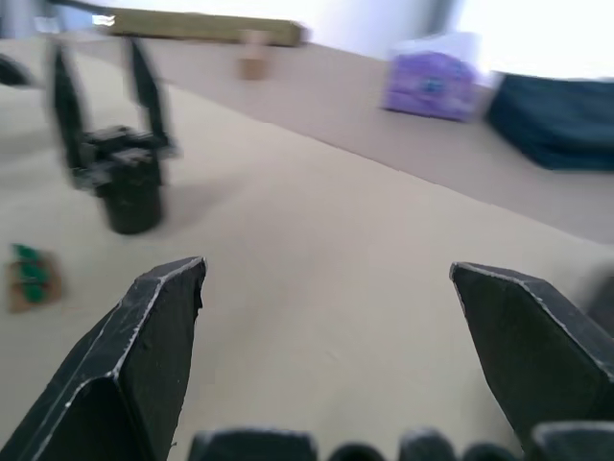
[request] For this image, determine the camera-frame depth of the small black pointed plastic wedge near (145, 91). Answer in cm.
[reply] About 24 cm.
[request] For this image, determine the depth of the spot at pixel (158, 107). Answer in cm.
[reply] About 25 cm.
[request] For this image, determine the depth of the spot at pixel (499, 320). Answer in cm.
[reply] About 8 cm.
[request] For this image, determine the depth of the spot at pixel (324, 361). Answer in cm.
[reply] About 20 cm.
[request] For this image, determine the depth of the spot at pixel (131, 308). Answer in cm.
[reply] About 7 cm.
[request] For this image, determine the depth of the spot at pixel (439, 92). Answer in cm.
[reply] About 49 cm.
